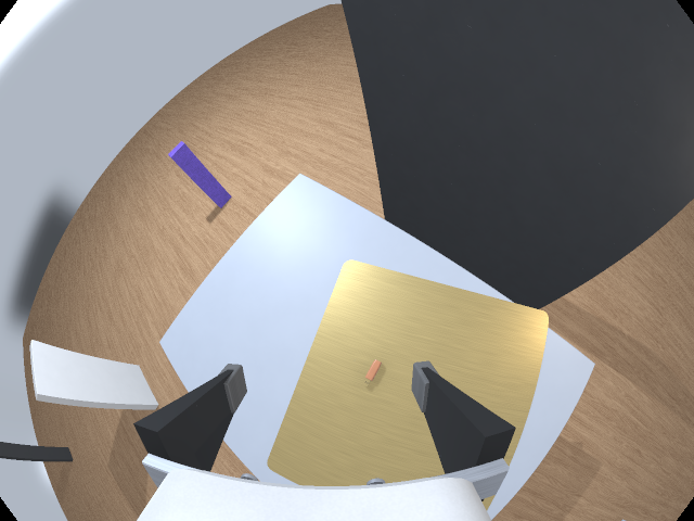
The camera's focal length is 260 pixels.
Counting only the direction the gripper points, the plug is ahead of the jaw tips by nine inches.
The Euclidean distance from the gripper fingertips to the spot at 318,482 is fourteen inches.
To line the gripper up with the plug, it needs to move two inches right.
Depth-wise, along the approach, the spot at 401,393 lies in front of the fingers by nine inches.
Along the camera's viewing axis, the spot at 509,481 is ten inches out.
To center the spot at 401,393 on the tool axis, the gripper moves four inches right and six inches down.
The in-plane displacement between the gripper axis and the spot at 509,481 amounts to eleven inches right and twelve inches down.
